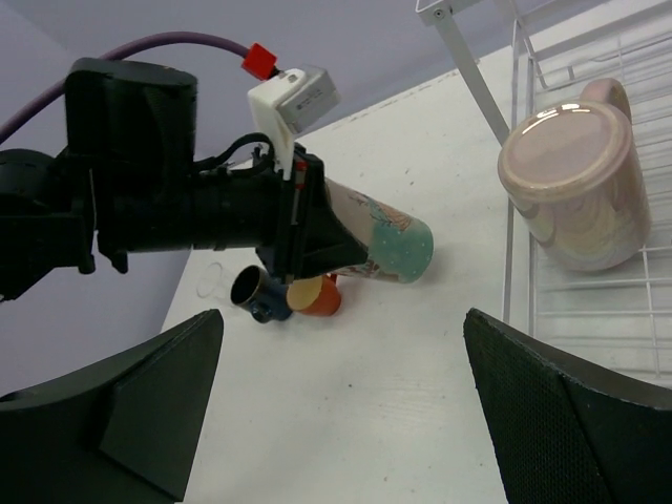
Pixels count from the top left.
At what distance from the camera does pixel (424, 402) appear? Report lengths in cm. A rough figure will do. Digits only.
43
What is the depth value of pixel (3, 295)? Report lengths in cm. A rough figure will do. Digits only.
24
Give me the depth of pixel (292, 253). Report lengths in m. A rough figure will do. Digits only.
0.31
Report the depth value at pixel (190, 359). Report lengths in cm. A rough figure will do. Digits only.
12
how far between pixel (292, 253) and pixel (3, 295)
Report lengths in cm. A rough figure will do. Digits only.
18
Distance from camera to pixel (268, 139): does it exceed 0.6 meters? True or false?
false
